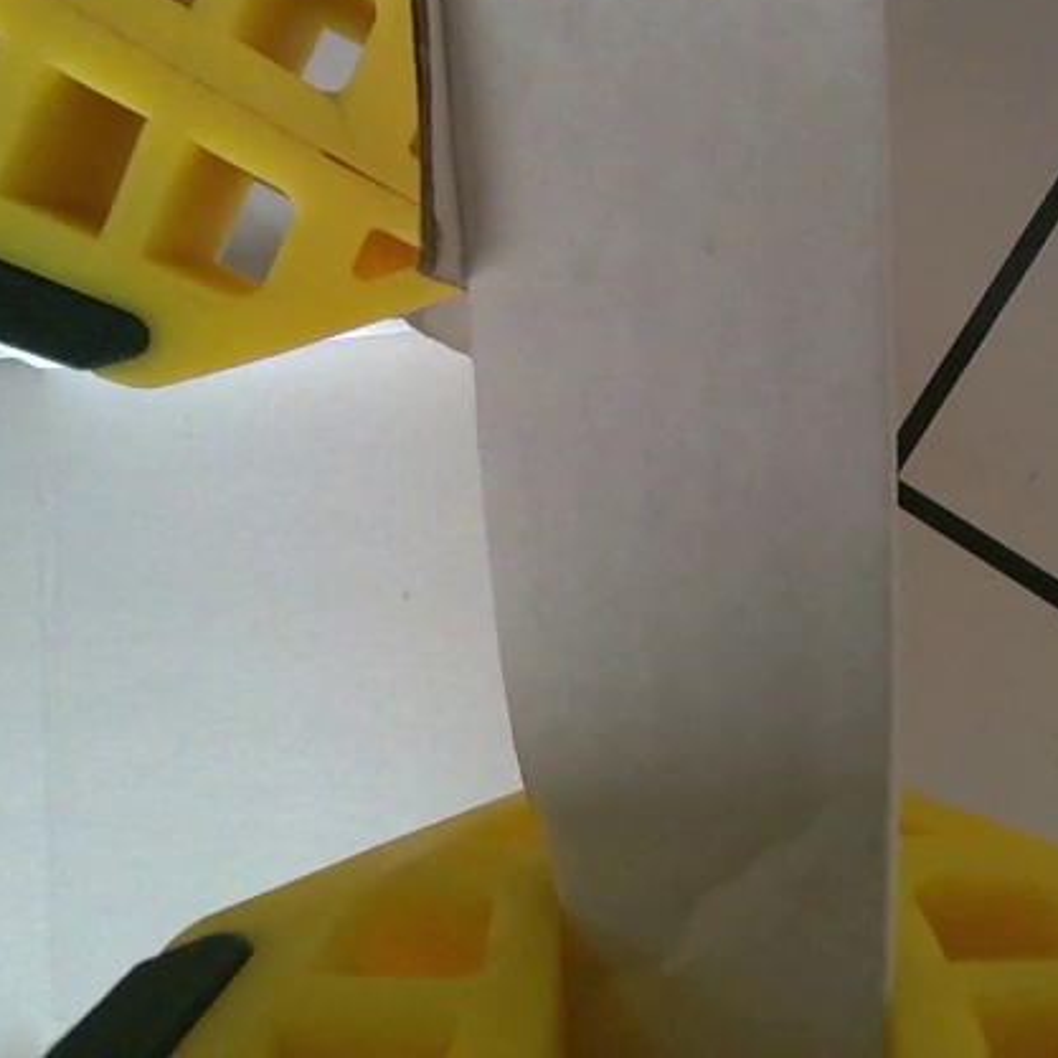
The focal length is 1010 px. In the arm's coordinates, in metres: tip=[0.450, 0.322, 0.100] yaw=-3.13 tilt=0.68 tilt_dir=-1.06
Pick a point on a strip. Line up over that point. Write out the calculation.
Strip: at (681, 348)
Where the gripper would land: (878, 714)
Gap right in the image ≈ 0.013 m, after correcting for the viewing angle (in raw pixels, the point is left of the landing spot)
Gap up in the image ≈ 0.037 m
Image right, in the arm's axes = (cos(yaw), sin(yaw)) = (cos(-3.13), sin(-3.13)) = (-1.000, -0.012)
Image up, in the arm's axes = (-sin(yaw), cos(yaw)) = (0.012, -1.000)
Move = gap right × image right + gap up × image up = 0.013 × (-1.000, -0.012) + 0.037 × (0.012, -1.000) = (-0.013, -0.037) m
New position = tip + move = (0.450, 0.322) + (-0.013, -0.037) = (0.437, 0.285) m
Distance to move = √((-0.013)² + (-0.037)²) = 0.039 m
Lined up before the move (within 0.02 m)? 0.039 ≥ 0.02, so no
